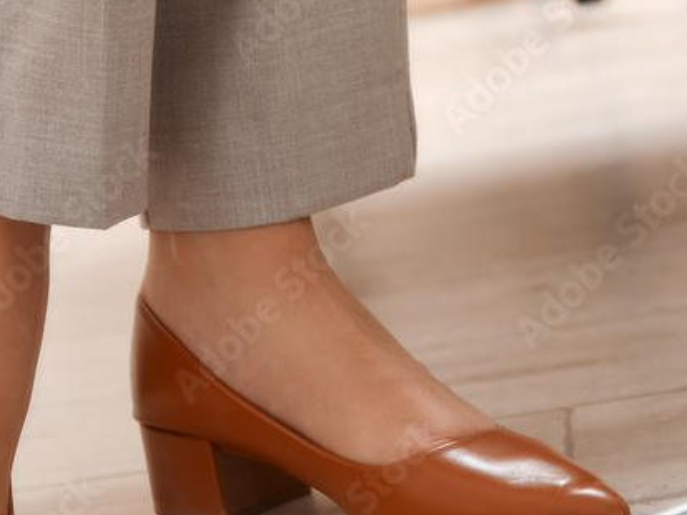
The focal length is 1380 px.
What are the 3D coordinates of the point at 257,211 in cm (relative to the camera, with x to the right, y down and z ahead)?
(-3, -2, 56)

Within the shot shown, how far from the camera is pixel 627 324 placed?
0.68 m

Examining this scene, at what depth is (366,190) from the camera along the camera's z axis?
57 centimetres

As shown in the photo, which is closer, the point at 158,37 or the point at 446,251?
the point at 158,37

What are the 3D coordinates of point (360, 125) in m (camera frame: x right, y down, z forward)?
(0.01, -0.05, 0.56)

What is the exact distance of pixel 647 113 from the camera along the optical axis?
669mm

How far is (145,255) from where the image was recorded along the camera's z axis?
61cm

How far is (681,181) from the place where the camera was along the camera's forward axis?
574mm

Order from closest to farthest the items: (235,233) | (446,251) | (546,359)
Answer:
(235,233) < (546,359) < (446,251)

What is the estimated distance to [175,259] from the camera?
593 mm

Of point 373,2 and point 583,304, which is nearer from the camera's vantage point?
point 373,2

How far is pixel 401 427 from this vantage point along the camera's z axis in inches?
22.2

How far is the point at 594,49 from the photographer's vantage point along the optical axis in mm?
717

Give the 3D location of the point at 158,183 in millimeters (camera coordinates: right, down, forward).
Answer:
(-75, -30, 571)

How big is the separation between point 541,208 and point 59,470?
351mm

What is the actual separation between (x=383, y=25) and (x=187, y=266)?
5.2 inches

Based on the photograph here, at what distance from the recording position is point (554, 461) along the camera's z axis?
1.78ft

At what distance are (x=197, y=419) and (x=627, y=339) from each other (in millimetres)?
217

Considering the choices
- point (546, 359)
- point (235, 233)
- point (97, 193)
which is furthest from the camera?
point (546, 359)

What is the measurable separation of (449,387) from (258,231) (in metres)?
0.12

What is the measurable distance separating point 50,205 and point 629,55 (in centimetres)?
33

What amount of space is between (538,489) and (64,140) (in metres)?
0.22

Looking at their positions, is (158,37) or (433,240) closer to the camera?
(158,37)
